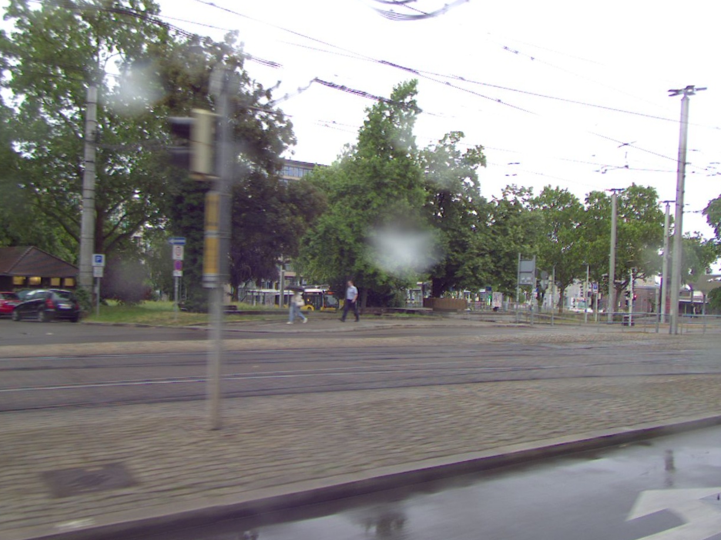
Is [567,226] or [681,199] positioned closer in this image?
[681,199]

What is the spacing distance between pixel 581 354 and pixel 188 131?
11.5m

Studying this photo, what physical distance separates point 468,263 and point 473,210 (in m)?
8.30

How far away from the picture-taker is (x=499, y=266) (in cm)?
4523

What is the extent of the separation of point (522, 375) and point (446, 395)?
9.06 feet

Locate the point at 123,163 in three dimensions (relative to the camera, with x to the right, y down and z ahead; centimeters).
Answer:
(-1564, -675, 3693)

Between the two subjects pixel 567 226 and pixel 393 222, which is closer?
pixel 393 222

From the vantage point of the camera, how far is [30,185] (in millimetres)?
31513

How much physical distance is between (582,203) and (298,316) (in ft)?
172

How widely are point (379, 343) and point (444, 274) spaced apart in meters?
32.4

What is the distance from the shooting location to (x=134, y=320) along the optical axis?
22.7 meters

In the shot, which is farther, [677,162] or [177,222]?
[677,162]

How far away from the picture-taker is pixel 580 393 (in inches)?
308

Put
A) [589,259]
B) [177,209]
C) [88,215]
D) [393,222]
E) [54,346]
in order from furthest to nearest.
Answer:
[589,259] > [393,222] > [88,215] > [177,209] > [54,346]

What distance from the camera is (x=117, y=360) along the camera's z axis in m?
9.27

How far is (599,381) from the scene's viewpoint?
29.7ft

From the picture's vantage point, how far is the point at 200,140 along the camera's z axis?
5.36 meters

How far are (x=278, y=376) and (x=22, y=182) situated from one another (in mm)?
30330

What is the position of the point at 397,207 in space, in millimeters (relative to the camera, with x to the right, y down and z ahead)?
(1959, -3314, 32697)

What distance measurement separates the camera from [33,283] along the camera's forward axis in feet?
114

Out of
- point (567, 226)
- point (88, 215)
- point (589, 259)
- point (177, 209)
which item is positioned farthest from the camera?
point (567, 226)

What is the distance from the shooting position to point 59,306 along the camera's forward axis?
2561 centimetres

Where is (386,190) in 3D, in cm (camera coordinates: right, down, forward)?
(140, -433, 3356)
